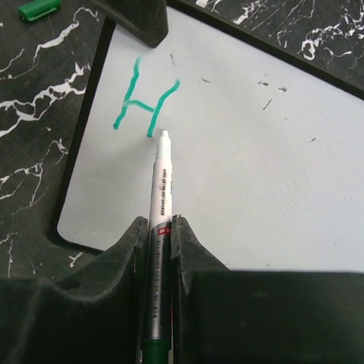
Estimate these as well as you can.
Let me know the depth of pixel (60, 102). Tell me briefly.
Maybe 12.6 inches.
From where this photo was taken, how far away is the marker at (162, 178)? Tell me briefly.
Around 6.3 inches.
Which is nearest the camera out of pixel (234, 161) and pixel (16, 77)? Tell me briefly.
Pixel (234, 161), it seems.
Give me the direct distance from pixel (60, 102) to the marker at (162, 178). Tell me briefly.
It comes to 8.2 inches.
